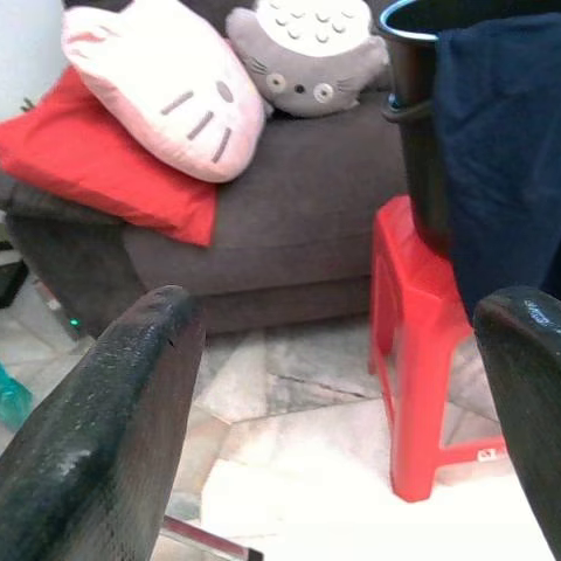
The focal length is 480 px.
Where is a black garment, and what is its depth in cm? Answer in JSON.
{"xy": [544, 96], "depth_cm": 39.4}
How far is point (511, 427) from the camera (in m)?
0.087
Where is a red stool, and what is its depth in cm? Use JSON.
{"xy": [418, 321], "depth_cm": 60.5}
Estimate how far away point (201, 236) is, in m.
0.857
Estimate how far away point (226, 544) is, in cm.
72.7
